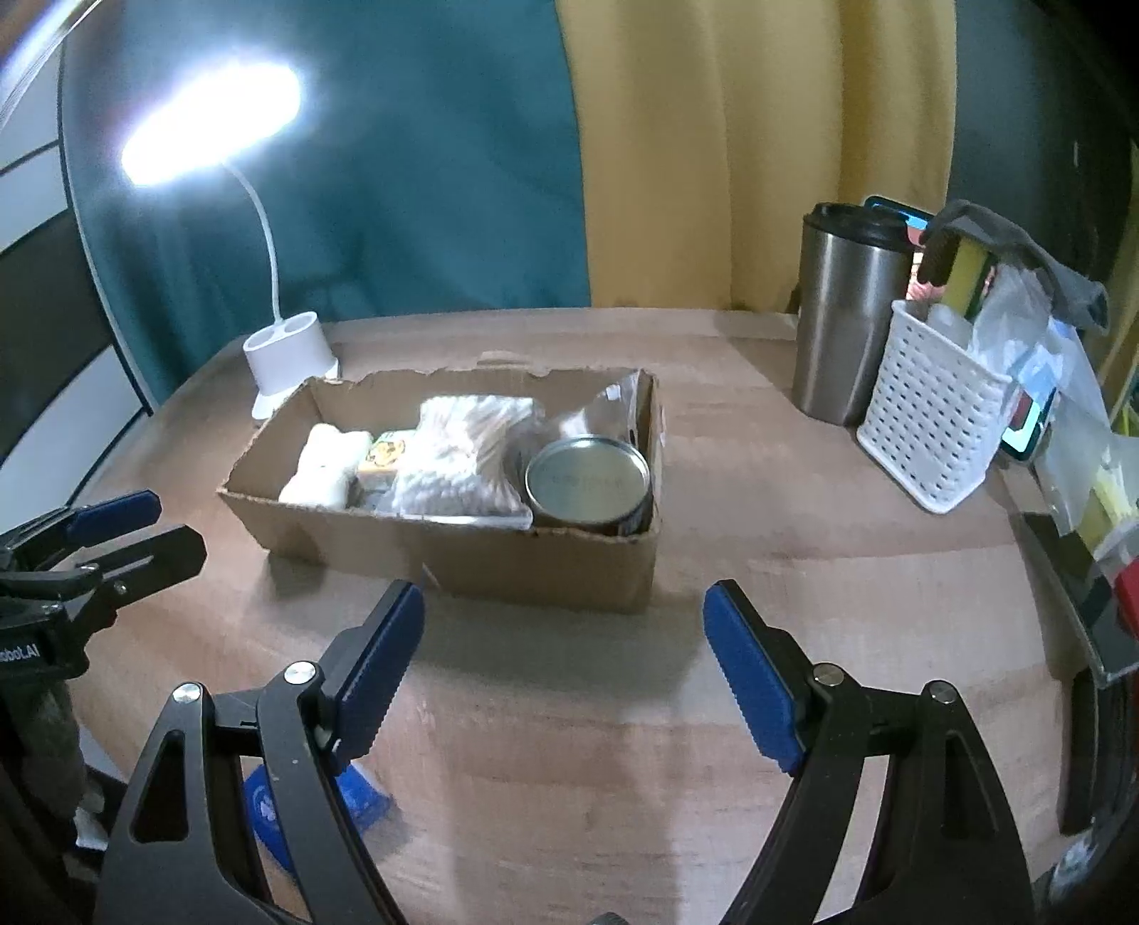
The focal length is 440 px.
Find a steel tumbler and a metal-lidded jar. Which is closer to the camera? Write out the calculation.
Steel tumbler: at (856, 258), depth ≈ 21.2 cm
Metal-lidded jar: at (591, 483), depth ≈ 19.1 cm
Comparison: 19.1 < 21.2
Closer: metal-lidded jar
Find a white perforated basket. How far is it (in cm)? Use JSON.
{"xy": [939, 413], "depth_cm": 19.8}
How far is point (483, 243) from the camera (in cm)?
44.5
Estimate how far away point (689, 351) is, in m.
0.40
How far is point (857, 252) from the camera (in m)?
0.21
